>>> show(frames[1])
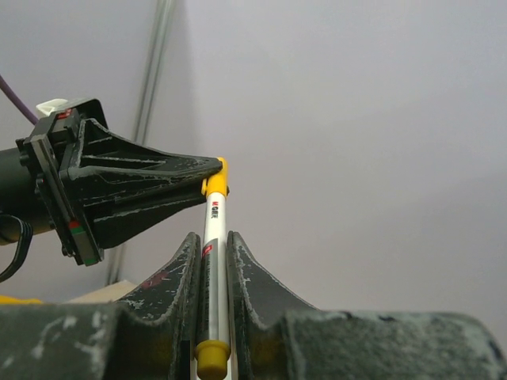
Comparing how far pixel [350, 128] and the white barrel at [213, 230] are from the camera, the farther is pixel [350, 128].
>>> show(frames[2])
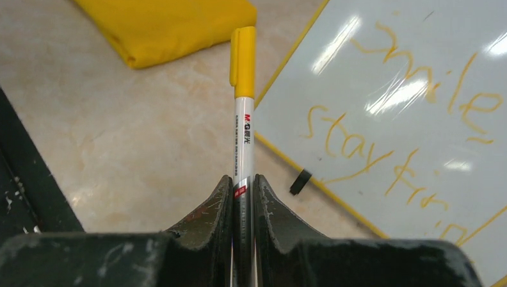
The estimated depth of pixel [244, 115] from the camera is 14 centimetres.
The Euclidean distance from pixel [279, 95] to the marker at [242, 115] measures 22 centimetres.
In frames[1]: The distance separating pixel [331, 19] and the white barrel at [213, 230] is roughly 70 centimetres.
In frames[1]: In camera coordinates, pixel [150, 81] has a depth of 89 centimetres.
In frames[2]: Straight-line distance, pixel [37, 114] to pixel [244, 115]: 31 centimetres.
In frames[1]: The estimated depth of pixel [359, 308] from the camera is 72 centimetres.
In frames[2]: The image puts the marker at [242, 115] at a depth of 14 centimetres.
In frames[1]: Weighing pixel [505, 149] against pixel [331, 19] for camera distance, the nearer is pixel [505, 149].
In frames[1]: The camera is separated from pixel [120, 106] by 81 centimetres.
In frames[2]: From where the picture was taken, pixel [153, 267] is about 3 centimetres away.
